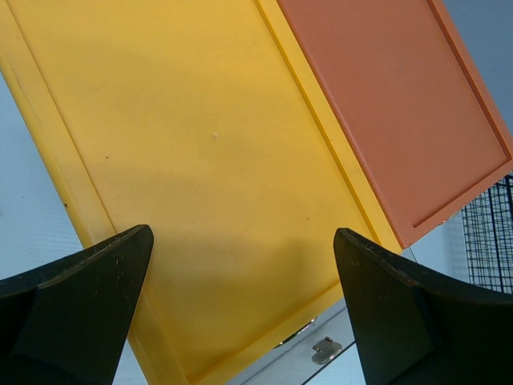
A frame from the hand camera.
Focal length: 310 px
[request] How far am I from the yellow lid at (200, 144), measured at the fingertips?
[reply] about 5.2 cm
